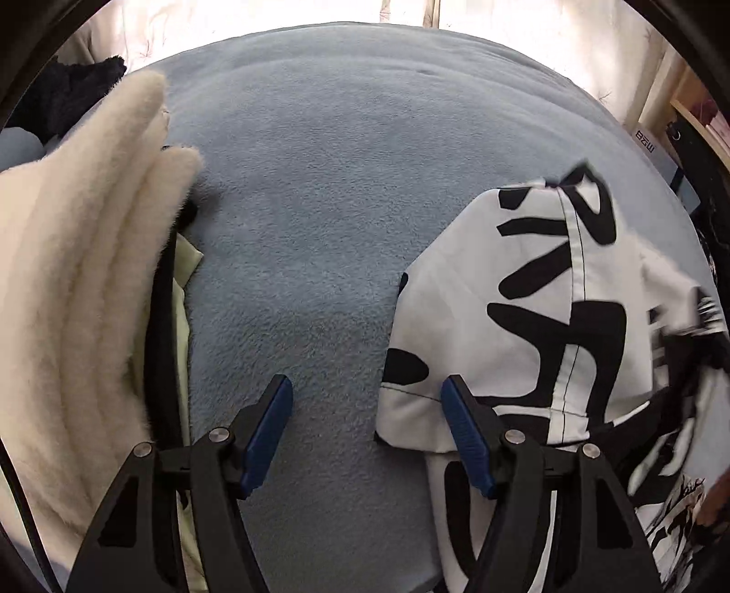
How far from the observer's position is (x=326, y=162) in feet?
0.586

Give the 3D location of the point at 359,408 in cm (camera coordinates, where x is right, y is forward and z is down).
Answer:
(-0.1, 12.6, 4.6)

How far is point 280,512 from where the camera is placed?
0.336 feet

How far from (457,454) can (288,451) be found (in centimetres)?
7.8

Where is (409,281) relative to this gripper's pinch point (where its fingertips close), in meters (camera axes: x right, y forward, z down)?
(0.023, 0.004, -0.048)

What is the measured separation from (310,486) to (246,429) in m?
0.053

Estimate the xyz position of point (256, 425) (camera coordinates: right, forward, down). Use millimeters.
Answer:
(-35, 83, 38)

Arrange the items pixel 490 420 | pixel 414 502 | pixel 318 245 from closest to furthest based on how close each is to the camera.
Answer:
pixel 490 420, pixel 414 502, pixel 318 245

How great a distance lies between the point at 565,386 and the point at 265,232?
0.184m

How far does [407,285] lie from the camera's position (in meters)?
0.135

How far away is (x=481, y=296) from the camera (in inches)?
4.92

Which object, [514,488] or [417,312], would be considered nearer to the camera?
[514,488]

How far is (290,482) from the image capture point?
0.360ft

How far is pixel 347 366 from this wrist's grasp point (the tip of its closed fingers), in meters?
0.011

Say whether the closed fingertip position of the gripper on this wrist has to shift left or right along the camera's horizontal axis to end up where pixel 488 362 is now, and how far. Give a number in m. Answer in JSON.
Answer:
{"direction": "right", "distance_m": 0.058}

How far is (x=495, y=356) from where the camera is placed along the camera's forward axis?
0.117 metres

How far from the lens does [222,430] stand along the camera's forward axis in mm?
76

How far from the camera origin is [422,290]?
13.0 cm

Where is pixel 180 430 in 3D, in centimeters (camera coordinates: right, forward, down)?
(-9.0, 10.8, 6.0)

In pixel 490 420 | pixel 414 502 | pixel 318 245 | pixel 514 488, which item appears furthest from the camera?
pixel 318 245

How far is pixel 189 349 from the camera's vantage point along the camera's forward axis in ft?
0.422

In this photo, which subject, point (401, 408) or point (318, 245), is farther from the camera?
point (318, 245)

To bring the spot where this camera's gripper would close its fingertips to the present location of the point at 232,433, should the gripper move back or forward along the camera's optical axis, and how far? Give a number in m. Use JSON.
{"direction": "back", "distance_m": 0.055}

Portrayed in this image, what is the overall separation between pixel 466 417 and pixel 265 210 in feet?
0.521

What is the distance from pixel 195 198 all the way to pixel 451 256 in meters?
0.175

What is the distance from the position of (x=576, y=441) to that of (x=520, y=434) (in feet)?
0.213

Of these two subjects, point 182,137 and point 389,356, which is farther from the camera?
point 182,137
